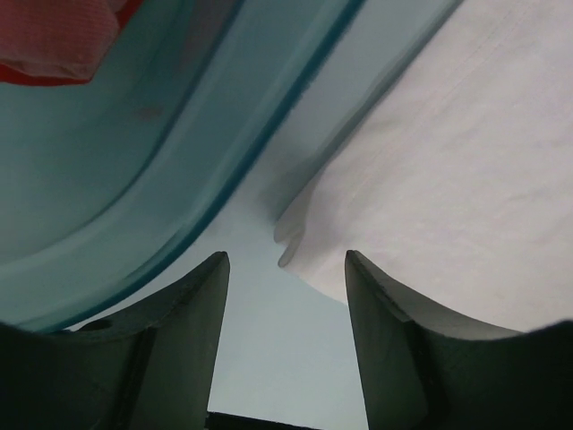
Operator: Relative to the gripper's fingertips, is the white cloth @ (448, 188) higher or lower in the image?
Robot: The white cloth @ (448, 188) is higher in the image.
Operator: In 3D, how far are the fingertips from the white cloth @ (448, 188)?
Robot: The white cloth @ (448, 188) is 82 millimeters away.
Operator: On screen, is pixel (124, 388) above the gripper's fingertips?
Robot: No.
